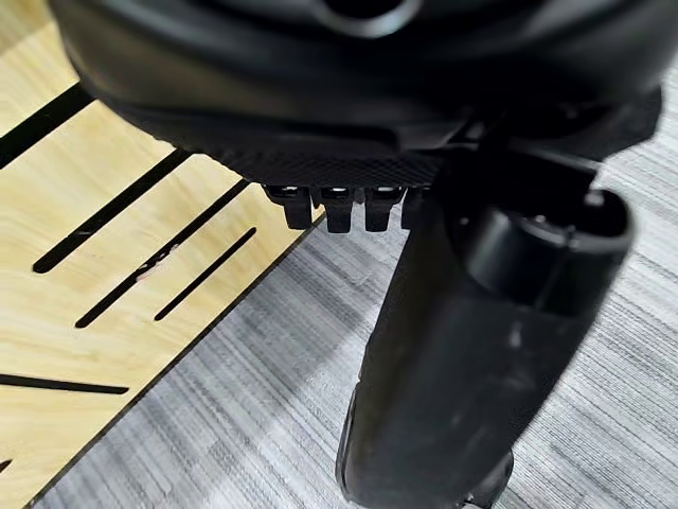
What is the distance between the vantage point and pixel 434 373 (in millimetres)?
65

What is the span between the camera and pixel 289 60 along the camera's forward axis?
46 mm

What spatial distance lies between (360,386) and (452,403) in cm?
2.9

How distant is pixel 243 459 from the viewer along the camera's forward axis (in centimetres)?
66.8

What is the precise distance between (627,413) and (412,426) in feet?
2.339

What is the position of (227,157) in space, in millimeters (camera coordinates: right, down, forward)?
(-29, -25, 73)

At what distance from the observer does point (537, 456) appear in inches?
22.19

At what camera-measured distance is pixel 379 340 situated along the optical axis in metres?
0.076

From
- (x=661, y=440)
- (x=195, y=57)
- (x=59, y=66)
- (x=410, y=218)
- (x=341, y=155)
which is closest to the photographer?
(x=195, y=57)

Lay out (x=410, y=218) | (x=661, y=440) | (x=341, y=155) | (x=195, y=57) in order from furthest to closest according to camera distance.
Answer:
(x=661, y=440), (x=410, y=218), (x=341, y=155), (x=195, y=57)

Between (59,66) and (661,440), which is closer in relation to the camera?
(59,66)

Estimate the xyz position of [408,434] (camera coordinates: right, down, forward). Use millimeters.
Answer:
(13, 40, 79)

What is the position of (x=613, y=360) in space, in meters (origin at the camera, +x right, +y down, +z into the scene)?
(0.484, 0.169, 0.600)

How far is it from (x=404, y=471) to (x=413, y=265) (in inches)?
2.43

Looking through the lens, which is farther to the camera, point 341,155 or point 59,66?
point 59,66

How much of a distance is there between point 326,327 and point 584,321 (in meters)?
0.690

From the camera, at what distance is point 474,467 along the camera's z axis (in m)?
0.080

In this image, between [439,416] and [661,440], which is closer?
[439,416]

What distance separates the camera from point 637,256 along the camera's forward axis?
0.651m

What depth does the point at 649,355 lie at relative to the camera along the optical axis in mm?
594

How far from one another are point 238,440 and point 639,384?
785 millimetres

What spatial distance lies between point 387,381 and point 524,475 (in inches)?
25.65

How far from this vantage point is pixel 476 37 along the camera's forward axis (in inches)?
1.72
